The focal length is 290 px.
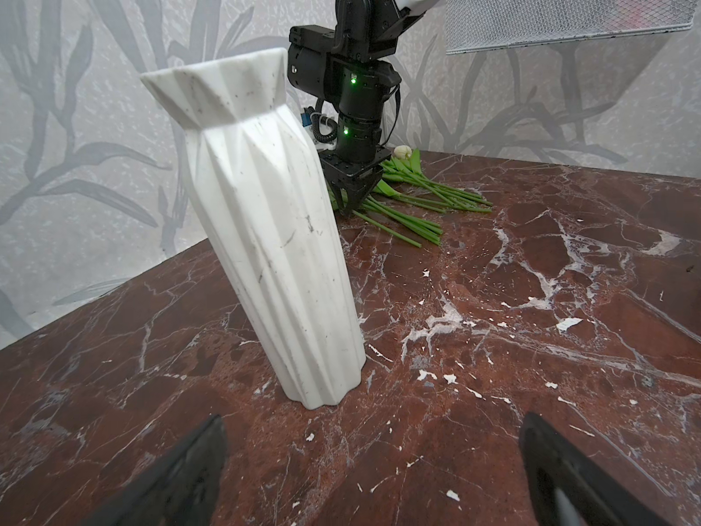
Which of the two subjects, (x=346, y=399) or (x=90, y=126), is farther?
(x=90, y=126)

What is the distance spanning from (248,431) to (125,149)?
1.507 feet

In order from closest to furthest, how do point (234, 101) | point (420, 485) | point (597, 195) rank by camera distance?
1. point (234, 101)
2. point (420, 485)
3. point (597, 195)

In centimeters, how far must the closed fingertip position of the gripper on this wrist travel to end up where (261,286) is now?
11.9

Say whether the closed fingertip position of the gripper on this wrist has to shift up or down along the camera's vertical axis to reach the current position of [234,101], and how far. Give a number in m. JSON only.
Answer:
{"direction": "up", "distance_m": 0.121}

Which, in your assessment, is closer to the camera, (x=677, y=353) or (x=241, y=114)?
(x=241, y=114)

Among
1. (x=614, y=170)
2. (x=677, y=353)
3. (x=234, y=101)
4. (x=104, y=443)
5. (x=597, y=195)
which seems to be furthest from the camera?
(x=614, y=170)

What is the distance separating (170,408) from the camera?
0.29 metres

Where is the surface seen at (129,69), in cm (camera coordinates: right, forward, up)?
(-32.8, 46.8, 27.1)

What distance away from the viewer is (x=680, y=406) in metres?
0.20

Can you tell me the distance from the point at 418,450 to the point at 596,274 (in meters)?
0.28

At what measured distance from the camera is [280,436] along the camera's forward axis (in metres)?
0.25

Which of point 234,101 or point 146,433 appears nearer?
point 234,101

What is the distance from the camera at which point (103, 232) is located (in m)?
0.50

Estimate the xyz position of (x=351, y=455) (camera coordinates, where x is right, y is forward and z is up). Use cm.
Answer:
(0.2, 22.8, -13.8)

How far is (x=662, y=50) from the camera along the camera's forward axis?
0.43 metres

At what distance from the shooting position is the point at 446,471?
0.21 meters

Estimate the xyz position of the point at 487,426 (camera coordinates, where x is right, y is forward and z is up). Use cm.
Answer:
(10.8, 22.3, -12.0)

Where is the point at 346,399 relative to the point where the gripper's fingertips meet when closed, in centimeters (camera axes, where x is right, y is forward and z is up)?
(-1.0, 17.0, -6.3)

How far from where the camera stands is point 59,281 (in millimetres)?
474

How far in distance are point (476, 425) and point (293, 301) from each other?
170 millimetres

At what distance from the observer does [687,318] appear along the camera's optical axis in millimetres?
255

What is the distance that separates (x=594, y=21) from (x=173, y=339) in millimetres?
714

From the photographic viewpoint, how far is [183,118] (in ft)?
0.47

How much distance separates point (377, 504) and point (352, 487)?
21 millimetres

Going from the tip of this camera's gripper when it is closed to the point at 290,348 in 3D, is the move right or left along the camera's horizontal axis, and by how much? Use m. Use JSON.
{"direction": "left", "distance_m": 0.049}

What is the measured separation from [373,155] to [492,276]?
0.22 metres
